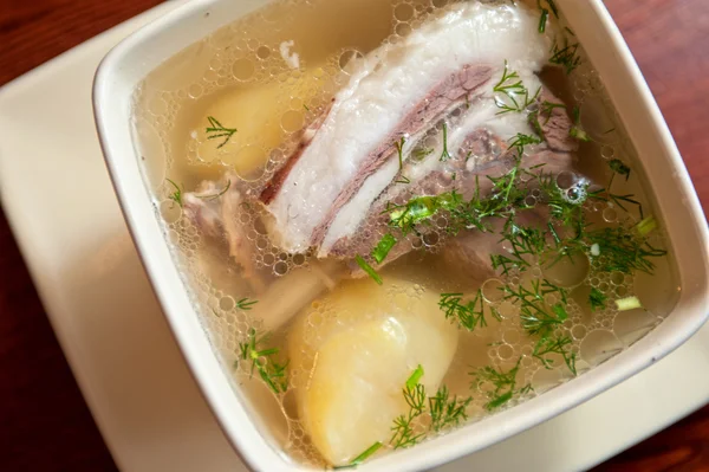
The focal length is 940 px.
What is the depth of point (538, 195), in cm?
23.6
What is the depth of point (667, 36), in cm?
26.7
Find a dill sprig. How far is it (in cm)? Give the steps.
Pixel: (411, 415)
Edge pixels: (401, 447), (420, 366)
Size in pixels = √((420 − 401)² + (447 − 366)²) = 83 px
Physical size ≈ 2.0 cm
Depth = focal length × physical size / size in pixels = 940 × 2.0 / 83 = 22.7 cm
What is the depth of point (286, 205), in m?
0.230
